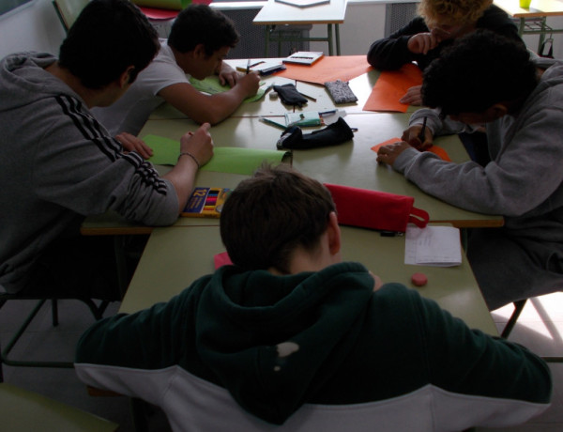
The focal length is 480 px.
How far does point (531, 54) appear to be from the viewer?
155 centimetres

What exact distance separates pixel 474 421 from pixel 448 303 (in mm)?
328

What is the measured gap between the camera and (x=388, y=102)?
6.86 feet

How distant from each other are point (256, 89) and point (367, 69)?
2.10 ft

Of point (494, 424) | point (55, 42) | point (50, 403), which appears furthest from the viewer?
point (55, 42)

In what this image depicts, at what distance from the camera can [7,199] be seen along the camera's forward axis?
131 centimetres

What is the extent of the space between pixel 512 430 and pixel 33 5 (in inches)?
159

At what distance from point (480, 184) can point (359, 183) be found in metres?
0.36

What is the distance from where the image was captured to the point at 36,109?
4.06 feet

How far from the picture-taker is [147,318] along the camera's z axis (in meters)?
0.86

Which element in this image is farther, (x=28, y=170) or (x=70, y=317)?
(x=70, y=317)

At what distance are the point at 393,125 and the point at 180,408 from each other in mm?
1452

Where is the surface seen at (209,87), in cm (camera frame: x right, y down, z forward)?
(-34, -61, 228)

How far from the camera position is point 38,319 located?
7.17ft

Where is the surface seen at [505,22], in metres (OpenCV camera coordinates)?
(0.96, -0.83, 2.04)

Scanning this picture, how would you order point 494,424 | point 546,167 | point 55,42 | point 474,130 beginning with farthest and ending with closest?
point 55,42 > point 474,130 > point 546,167 > point 494,424

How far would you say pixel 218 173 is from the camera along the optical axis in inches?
64.2

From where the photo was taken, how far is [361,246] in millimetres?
1271

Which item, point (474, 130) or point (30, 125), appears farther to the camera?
point (474, 130)

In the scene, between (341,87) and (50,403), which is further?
(341,87)

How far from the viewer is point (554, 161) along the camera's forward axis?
4.19 feet

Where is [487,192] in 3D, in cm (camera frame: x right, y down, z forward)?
(58, -7, 134)

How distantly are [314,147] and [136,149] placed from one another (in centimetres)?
65
